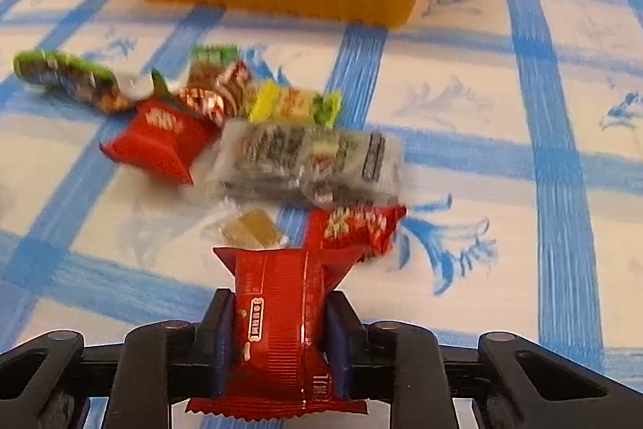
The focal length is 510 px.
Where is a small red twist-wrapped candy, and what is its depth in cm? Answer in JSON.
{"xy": [278, 375], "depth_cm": 11.6}
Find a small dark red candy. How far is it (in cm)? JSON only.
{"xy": [164, 137], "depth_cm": 23.2}
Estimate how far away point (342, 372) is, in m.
0.095
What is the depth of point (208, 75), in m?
0.280
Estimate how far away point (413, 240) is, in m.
0.211
